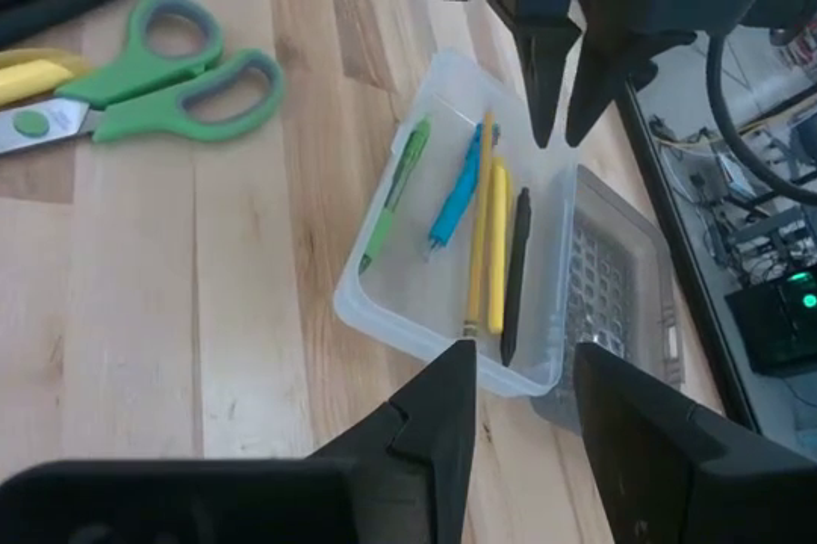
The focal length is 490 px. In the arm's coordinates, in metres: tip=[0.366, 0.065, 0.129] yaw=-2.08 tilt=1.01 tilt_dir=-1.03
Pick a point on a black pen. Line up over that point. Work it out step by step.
Black pen: pixel (521, 224)
Going straight down, the gripper lands at: (290, 437)
Offset right in the image ~ 0.134 m
Offset up in the image ~ 0.160 m
Image right, in the arm's axes = (cos(yaw), sin(yaw)) = (cos(-2.08), sin(-2.08)) = (-0.487, -0.873)
Image up, in the arm's axes = (-sin(yaw), cos(yaw)) = (0.873, -0.487)
Move = offset right * image right + offset up * image up = 0.134 * (-0.487, -0.873) + 0.160 * (0.873, -0.487) = (0.074, -0.195) m
Target = tip + move = (0.366, 0.065) + (0.074, -0.195) = (0.440, -0.130) m
Distance to move = sqrt(0.074**2 + (-0.195)**2) = 0.209 m
Lined up before moving (within 0.02 m)? 0.209 >= 0.02, so no
